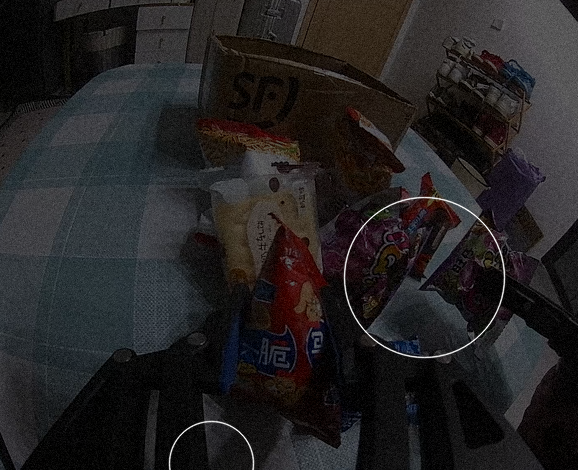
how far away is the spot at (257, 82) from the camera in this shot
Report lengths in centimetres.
about 15.1 centimetres
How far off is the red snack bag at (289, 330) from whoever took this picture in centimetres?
about 8.8 centimetres
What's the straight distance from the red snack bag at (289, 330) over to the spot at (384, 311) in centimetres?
about 11.4 centimetres
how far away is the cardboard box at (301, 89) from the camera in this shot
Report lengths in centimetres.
about 16.4 centimetres
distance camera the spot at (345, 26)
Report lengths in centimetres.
about 162.1 centimetres
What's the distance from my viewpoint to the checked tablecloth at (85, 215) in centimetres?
about 14.4 centimetres
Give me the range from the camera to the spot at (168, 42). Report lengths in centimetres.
about 106.1 centimetres
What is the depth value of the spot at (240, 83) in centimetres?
about 14.9 centimetres
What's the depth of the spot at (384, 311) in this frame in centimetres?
about 17.3 centimetres
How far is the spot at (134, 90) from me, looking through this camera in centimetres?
about 28.7 centimetres
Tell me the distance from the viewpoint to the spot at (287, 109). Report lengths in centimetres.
about 17.4 centimetres
